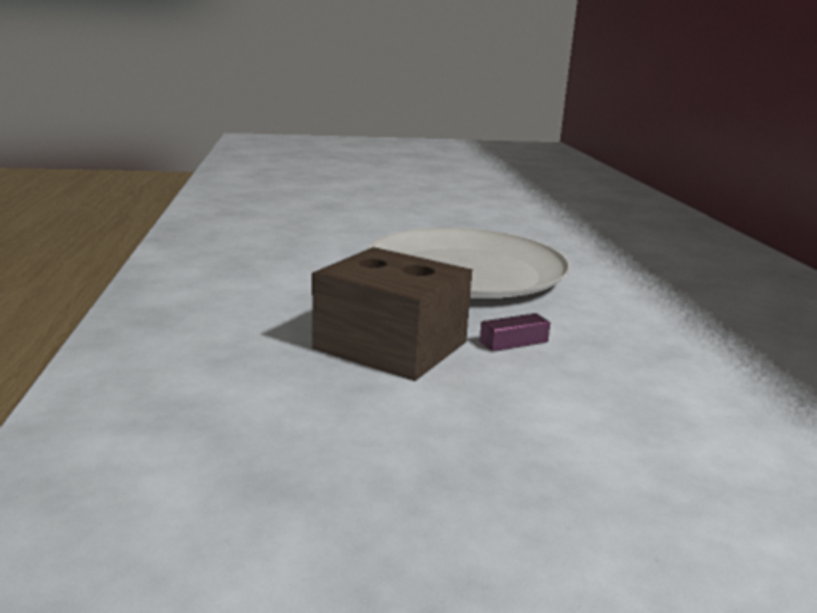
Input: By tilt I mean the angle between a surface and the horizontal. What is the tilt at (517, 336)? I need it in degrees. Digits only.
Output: 89
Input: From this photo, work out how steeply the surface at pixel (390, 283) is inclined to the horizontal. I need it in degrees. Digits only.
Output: 1
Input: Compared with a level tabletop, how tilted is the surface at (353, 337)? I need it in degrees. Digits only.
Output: 90
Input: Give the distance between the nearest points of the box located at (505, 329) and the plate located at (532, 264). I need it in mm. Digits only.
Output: 51
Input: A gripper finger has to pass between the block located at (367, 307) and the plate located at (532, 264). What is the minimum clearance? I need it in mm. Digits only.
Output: 50
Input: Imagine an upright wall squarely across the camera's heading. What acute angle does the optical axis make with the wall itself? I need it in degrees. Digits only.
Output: 68
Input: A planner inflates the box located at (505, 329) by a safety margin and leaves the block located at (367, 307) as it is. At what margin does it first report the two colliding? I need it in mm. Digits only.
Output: 10
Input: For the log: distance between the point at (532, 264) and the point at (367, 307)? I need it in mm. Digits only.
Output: 304
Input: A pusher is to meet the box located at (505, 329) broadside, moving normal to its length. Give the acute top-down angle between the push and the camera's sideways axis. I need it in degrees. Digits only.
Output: 64
